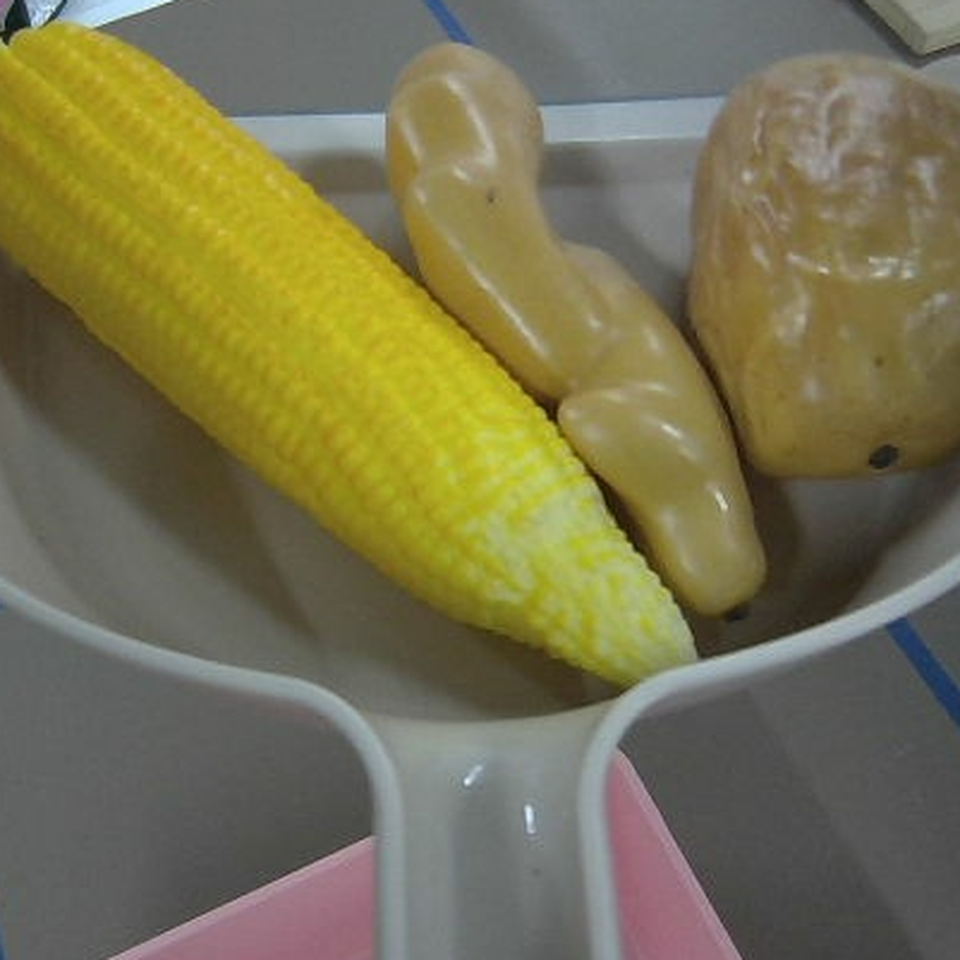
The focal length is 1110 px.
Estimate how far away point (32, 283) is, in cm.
22.0
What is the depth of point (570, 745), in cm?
13.8
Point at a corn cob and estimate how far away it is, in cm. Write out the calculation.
Pixel: (152, 216)
Opposite edges: (218, 440), (381, 255)
Span in pixels = √((381 - 218)² + (440 - 255)²) = 247 px
Real span ≈ 4.2 cm
Depth = focal length · real span / span in pixels = 1110 · 4.2 / 247 = 18.9 cm
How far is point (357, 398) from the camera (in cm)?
17.6
